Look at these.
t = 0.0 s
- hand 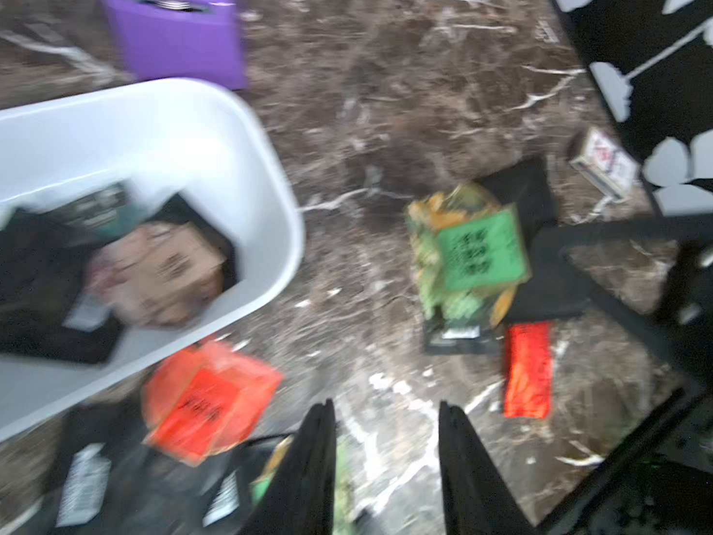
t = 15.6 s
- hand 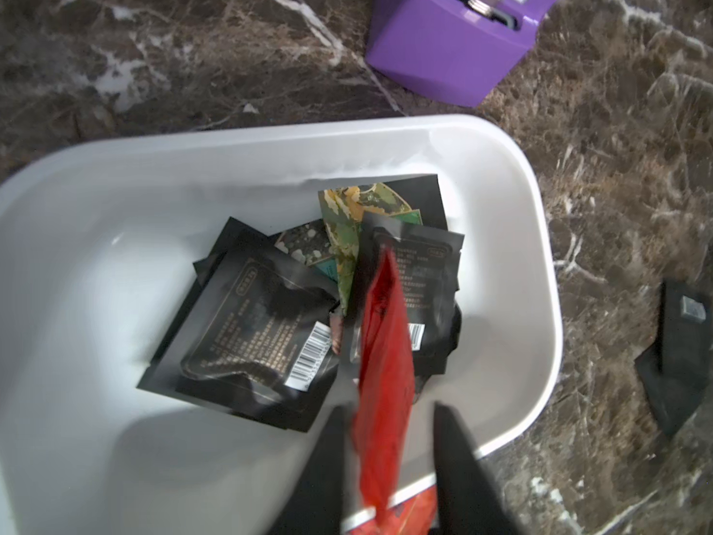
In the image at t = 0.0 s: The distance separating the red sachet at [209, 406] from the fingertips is 20.6 cm.
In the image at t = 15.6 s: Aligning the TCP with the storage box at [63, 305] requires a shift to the left.
